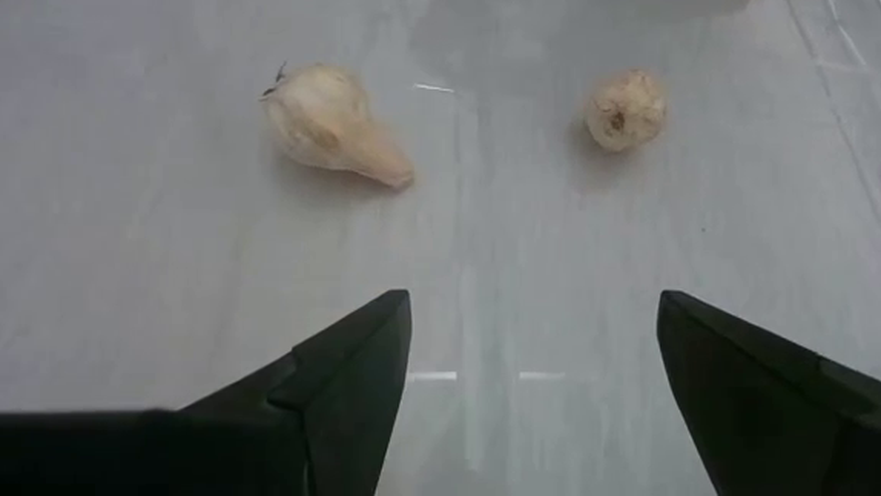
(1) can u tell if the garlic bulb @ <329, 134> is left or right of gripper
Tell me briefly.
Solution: Looks like left.
